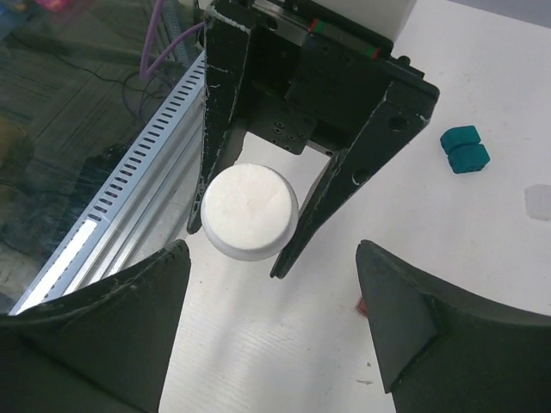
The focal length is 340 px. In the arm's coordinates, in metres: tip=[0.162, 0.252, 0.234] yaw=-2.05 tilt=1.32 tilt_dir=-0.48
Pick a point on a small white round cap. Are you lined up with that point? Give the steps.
Small white round cap: at (250, 206)
Where the gripper would land if lowered vertically: (273, 248)
Offset right in the picture ≈ -0.011 m
Offset up in the picture ≈ 0.017 m
Picture right, in the arm's axes = (cos(yaw), sin(yaw)) = (cos(-2.05), sin(-2.05)) = (-0.461, -0.887)
Picture up, in the arm's axes = (-sin(yaw), cos(yaw)) = (0.887, -0.461)
Move = offset right × picture right + offset up × picture up = -0.011 × (-0.461, -0.887) + 0.017 × (0.887, -0.461) = (0.020, 0.002) m
New position = tip + move = (0.162, 0.252) + (0.020, 0.002) = (0.182, 0.254) m
Length of the move = √(0.020² + 0.002²) = 0.02010 m
Lined up (within 0.02 m)? 0.02010 ≥ 0.02, so no
